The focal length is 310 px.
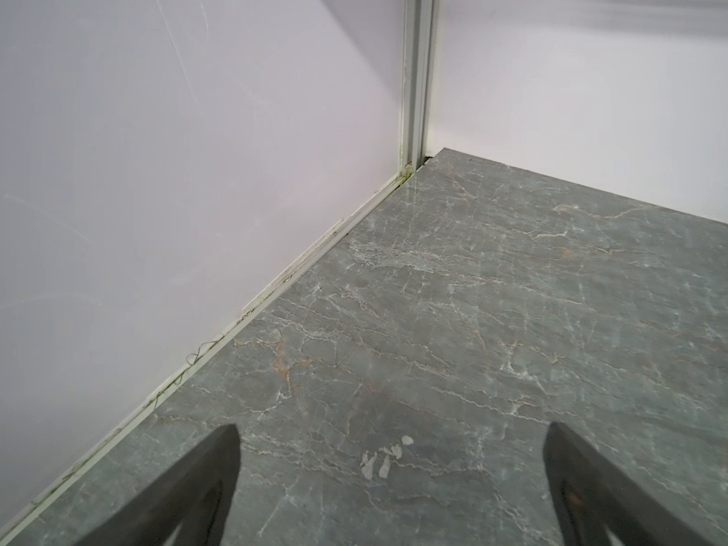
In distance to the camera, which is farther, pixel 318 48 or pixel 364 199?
pixel 364 199

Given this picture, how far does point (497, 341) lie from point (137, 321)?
0.28 meters

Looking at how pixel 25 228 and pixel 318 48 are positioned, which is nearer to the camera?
pixel 25 228

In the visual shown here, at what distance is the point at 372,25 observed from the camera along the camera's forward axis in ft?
1.18

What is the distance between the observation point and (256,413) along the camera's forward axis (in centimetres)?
22.5

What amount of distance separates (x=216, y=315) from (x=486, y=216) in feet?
1.02

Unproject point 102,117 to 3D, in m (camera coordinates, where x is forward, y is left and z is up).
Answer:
(0.197, 0.159, 0.089)

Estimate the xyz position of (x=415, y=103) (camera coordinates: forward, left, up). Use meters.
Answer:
(0.459, -0.079, 0.241)

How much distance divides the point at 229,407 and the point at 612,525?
0.23 meters

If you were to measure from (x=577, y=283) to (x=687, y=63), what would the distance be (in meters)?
0.25

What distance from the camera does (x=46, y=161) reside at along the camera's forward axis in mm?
185

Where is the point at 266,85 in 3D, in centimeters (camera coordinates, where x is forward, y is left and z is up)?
(27.3, 8.4, 15.4)

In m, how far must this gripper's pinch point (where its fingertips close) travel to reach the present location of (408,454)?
0.12

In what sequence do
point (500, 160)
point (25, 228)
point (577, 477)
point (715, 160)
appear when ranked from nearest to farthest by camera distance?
point (577, 477), point (25, 228), point (715, 160), point (500, 160)

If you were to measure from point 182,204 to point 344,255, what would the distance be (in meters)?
0.15

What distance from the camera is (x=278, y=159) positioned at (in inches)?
11.99

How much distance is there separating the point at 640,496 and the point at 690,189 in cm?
46.2

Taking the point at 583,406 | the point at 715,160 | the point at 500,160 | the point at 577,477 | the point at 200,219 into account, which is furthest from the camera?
the point at 500,160

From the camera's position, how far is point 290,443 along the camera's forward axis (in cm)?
21.0

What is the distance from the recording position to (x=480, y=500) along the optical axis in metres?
0.18

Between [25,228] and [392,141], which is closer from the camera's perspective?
[25,228]

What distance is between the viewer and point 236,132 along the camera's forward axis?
0.26 m

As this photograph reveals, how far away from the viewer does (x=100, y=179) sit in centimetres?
20.5

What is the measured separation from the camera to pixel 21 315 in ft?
0.64

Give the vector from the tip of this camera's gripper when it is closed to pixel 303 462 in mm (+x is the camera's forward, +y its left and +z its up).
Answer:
(106, 45, -65)

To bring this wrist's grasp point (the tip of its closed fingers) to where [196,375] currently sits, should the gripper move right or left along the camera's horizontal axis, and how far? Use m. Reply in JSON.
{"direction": "left", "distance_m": 0.136}

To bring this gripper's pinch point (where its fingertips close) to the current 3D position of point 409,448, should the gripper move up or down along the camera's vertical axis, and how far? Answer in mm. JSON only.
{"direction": "down", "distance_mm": 59}
